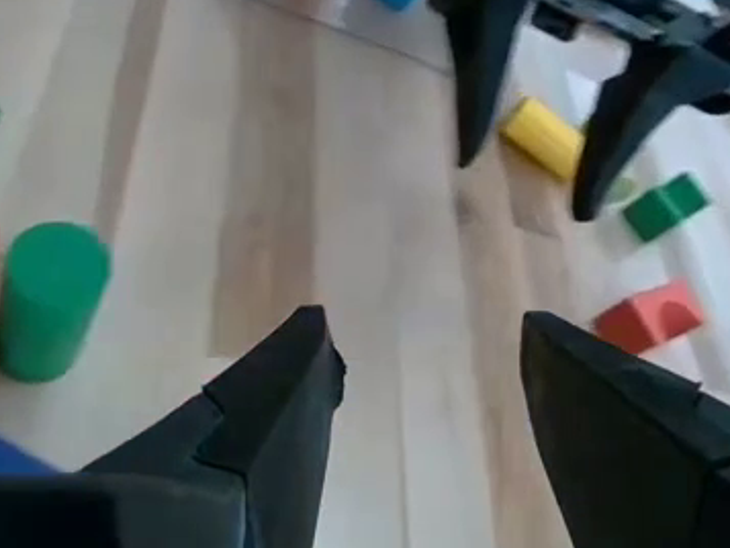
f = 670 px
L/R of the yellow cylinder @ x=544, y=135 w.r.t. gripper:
right
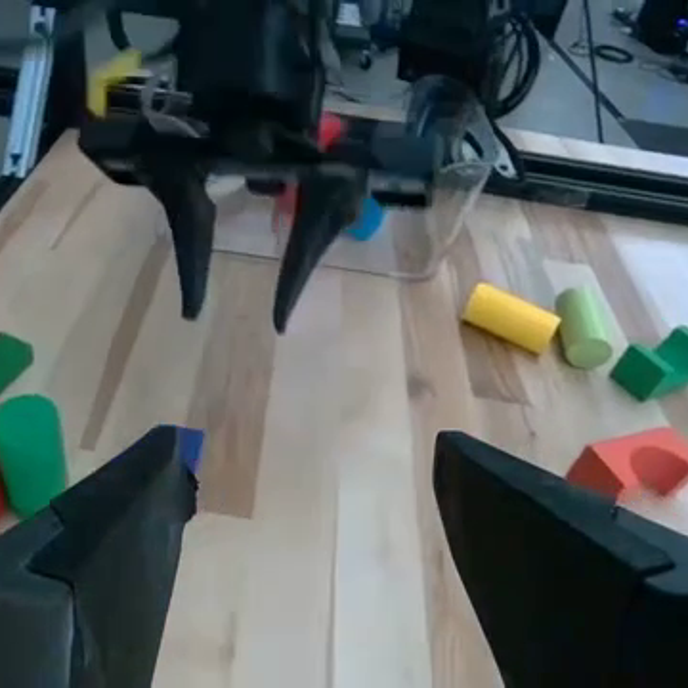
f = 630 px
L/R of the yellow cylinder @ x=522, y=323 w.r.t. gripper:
right
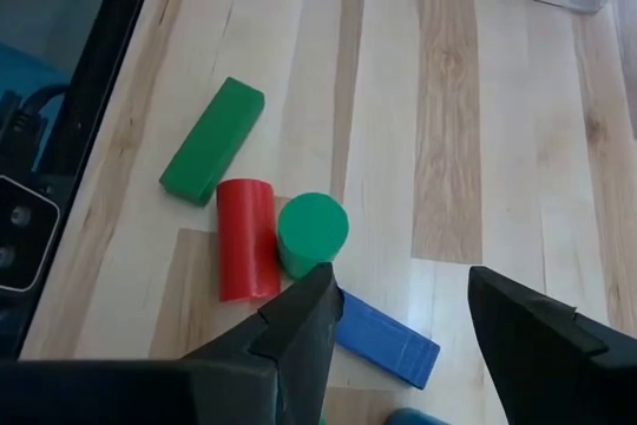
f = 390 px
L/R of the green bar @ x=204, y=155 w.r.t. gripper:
left
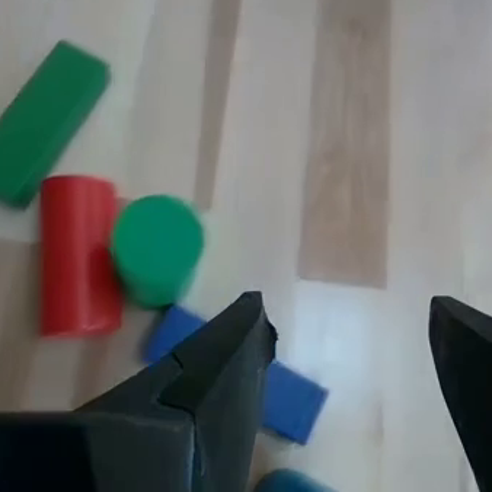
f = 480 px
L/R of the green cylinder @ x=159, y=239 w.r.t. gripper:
left
